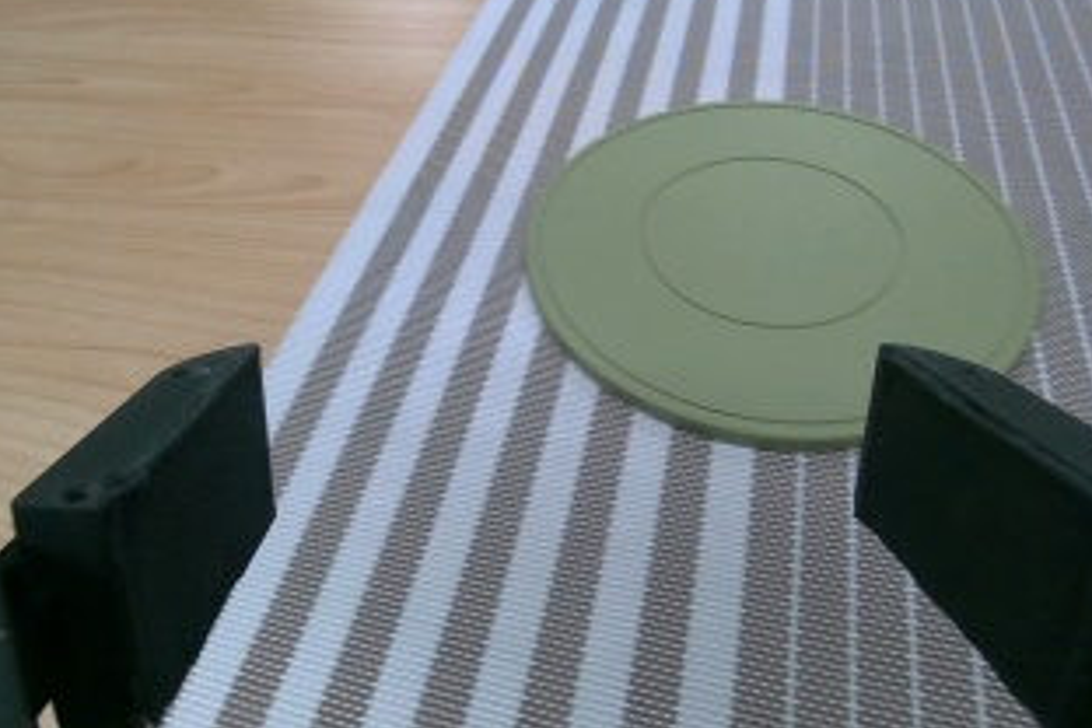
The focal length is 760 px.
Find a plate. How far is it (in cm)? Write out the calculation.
Pixel: (782, 271)
Opposite edges: (530, 276), (1037, 276)
Size in the image = 1037 - 530 = 507 px
Real size ≈ 15.6 cm
Distance = focal length * real size / size in the image = 760 * 15.6 / 507 = 23.4 cm
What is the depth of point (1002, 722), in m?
0.16
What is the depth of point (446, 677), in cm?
17.7
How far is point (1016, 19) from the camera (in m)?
0.33
